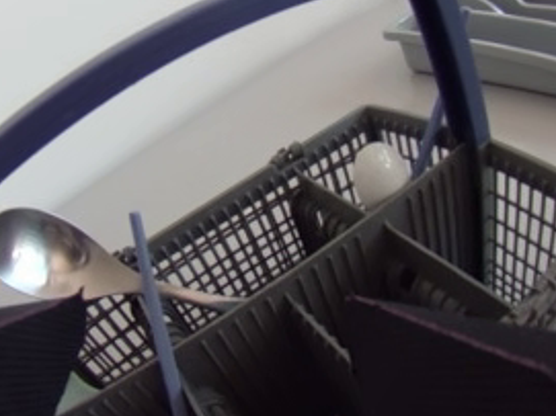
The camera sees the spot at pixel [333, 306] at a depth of 186 mm.
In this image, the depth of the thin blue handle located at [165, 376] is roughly 153 mm.
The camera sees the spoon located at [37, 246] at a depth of 185 mm.
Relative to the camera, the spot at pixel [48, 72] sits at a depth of 522 mm.
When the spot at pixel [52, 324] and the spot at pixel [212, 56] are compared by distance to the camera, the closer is the spot at pixel [52, 324].
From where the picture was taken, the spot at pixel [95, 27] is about 542 mm away.
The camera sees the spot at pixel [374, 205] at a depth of 191 mm.
